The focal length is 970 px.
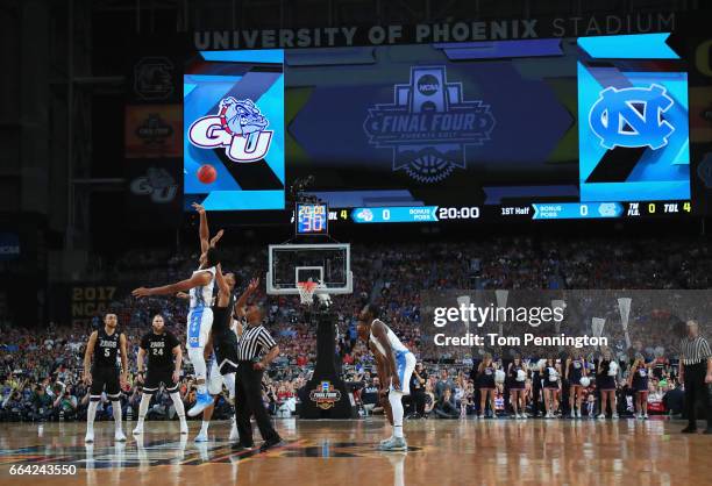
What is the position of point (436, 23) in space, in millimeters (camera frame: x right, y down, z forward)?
(2814, -7633, 33906)

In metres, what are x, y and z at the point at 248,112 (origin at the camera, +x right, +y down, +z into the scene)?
(-3.68, -4.48, 33.31)

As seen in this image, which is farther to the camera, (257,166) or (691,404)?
(257,166)

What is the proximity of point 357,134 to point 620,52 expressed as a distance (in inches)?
362

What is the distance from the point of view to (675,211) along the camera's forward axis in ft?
103

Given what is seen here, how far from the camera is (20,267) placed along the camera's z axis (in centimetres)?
3606

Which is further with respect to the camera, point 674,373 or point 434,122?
point 434,122

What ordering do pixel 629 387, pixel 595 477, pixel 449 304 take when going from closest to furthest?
pixel 595 477 → pixel 629 387 → pixel 449 304

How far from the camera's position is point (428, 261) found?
36.3 metres

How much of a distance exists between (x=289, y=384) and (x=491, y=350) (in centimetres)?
542

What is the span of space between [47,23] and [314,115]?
38.5 feet

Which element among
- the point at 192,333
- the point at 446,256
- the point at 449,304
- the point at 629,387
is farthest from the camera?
the point at 446,256

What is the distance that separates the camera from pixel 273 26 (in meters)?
40.1

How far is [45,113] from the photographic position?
3706 cm

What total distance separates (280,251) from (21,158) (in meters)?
16.2

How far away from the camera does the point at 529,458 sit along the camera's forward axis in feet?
38.5

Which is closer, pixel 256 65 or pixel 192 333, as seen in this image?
pixel 192 333

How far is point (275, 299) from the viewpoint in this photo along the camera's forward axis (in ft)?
114

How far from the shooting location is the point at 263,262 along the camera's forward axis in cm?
3688

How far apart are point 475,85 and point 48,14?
55.0 feet

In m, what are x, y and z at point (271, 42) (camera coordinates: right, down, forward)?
(-2.94, -7.00, 34.00)

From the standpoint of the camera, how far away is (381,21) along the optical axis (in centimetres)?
3853

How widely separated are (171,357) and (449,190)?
699 inches
